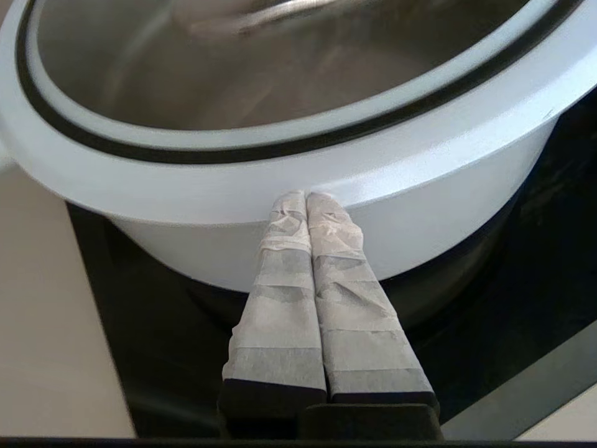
1. Estimate how far from the lens point column 175, row 335 is. Answer in centimeters. Format: JSON
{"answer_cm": 24}
2. How far from the camera would you say point column 499, row 239 is? Answer in centimeters. Format: JSON
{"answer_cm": 24}
3. Given point column 596, row 278 and point column 92, row 229, return the one farther from the camera. Format: JSON
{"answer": "point column 92, row 229"}
